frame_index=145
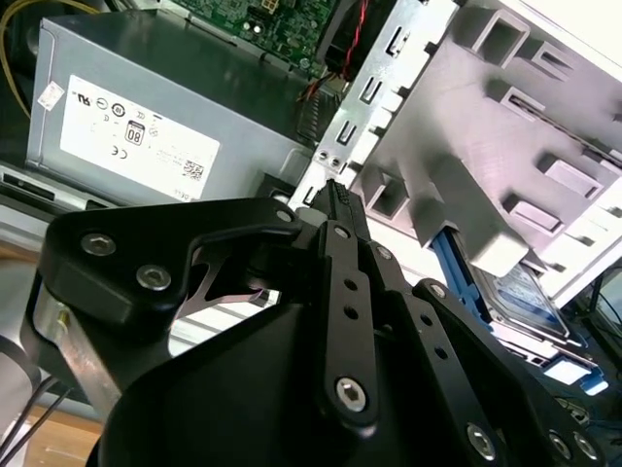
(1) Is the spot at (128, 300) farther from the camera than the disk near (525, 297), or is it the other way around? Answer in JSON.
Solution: {"estimate": "disk near (525, 297)"}
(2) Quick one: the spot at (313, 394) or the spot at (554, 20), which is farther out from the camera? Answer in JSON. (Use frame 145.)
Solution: {"estimate": "spot at (554, 20)"}
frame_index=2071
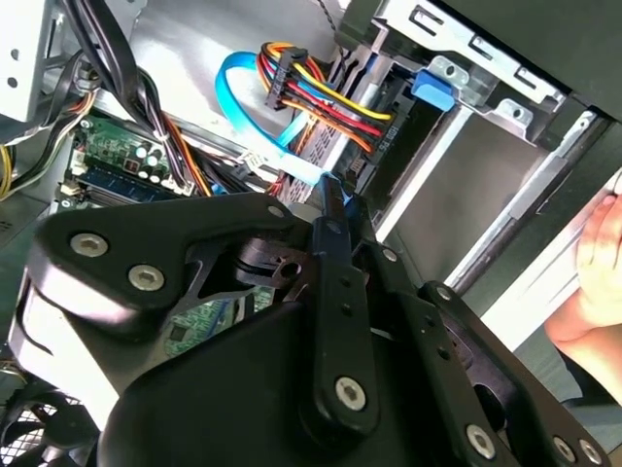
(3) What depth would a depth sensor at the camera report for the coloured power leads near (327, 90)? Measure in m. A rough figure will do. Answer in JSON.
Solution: {"estimate_m": 0.15}
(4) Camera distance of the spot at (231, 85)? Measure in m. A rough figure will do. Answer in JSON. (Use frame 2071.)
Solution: {"estimate_m": 0.29}
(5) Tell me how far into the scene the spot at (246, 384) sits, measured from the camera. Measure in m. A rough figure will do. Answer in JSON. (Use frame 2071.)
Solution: {"estimate_m": 0.07}
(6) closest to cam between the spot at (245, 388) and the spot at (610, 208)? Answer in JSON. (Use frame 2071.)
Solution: {"estimate": "spot at (245, 388)"}
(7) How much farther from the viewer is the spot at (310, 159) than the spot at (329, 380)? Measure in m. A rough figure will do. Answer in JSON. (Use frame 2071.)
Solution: {"estimate_m": 0.15}
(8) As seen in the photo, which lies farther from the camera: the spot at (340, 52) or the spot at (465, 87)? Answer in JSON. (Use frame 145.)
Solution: {"estimate": "spot at (465, 87)"}
